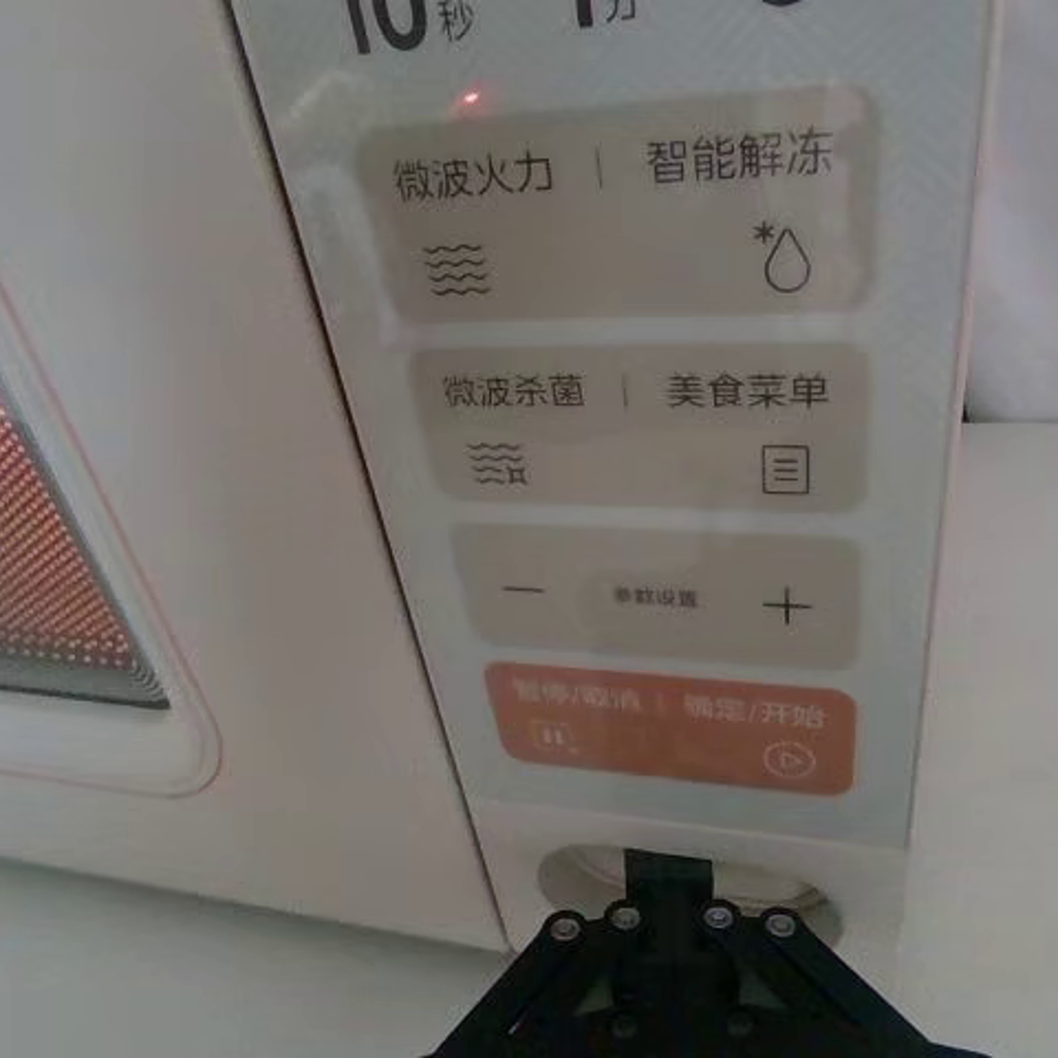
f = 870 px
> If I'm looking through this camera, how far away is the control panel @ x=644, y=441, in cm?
Around 11.0 cm.
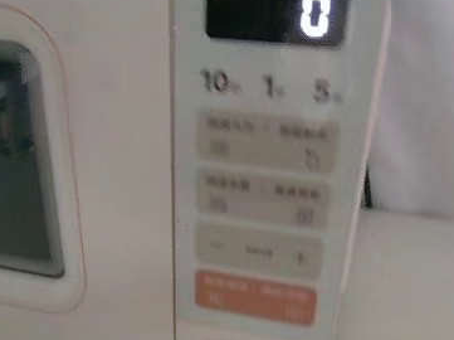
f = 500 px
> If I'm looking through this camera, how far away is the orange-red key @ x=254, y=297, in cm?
Around 23.9 cm.
